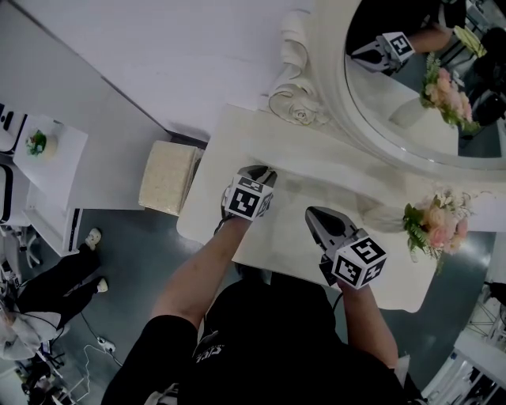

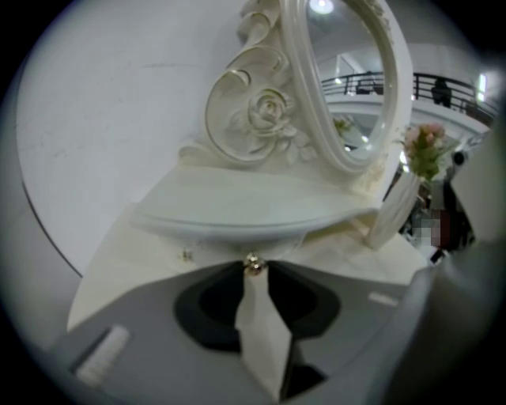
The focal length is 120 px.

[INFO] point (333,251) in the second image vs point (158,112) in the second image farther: point (333,251) in the second image
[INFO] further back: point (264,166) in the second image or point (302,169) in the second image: point (302,169) in the second image
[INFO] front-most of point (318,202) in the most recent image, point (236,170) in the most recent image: point (318,202) in the most recent image
